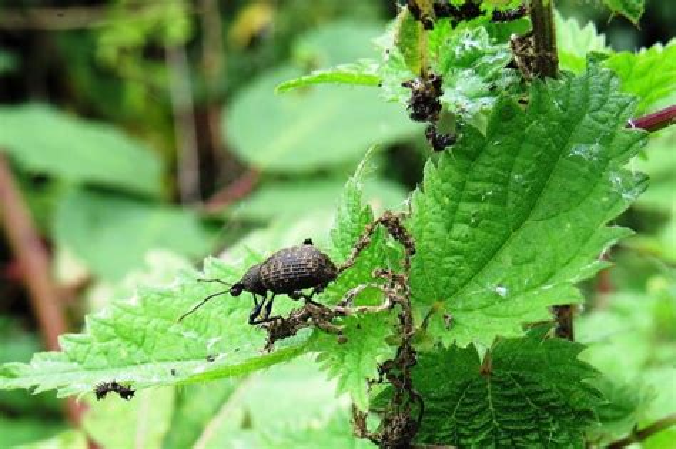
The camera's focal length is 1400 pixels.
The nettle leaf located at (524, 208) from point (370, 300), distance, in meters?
0.019 meters.
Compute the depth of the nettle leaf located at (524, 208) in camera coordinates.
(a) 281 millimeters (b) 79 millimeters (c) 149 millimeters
(c)
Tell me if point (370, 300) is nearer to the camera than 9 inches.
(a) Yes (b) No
(a)
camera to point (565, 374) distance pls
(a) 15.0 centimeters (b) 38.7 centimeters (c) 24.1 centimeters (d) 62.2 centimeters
(a)
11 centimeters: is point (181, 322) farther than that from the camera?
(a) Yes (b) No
(a)
